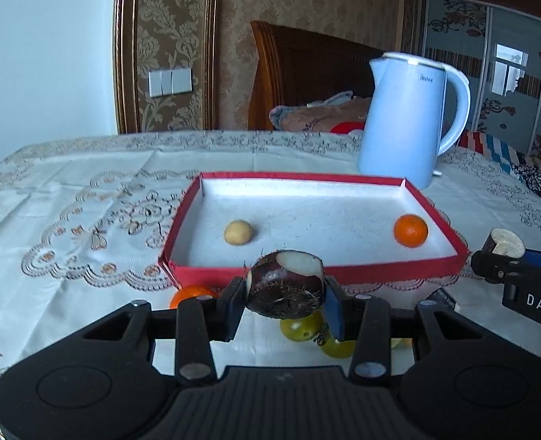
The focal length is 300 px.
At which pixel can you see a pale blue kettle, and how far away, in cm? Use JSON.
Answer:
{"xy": [405, 122], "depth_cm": 44.9}

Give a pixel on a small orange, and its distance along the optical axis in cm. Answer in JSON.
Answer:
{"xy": [411, 230], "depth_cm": 32.4}

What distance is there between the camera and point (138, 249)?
12.56 inches

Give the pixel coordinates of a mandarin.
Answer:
[189,294]

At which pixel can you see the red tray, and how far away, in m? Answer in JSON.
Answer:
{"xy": [326, 225], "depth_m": 0.373}

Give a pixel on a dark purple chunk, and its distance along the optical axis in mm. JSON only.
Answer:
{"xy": [286, 281], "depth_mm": 128}

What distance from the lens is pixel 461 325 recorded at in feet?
0.240

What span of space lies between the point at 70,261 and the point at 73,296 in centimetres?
5.7

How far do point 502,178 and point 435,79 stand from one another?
38.8 centimetres

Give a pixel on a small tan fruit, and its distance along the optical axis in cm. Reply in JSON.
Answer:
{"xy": [237, 232], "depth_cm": 32.3}

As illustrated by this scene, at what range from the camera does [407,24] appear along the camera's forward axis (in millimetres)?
2232

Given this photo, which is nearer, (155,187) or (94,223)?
(94,223)

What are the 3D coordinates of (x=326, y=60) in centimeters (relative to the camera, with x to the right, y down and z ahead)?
(30.7, -88.5, 147.7)

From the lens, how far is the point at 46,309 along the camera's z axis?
220 millimetres

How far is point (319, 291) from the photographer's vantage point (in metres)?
0.130

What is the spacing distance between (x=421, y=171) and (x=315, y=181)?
0.215 meters

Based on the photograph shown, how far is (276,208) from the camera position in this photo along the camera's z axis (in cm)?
40.4

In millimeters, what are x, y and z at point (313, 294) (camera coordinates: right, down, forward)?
(19, 33, 129)

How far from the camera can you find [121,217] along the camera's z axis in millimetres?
368

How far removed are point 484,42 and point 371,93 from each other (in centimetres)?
210.0

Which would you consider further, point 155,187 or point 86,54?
point 86,54

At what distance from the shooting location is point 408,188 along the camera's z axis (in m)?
0.425

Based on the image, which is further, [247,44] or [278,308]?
[247,44]
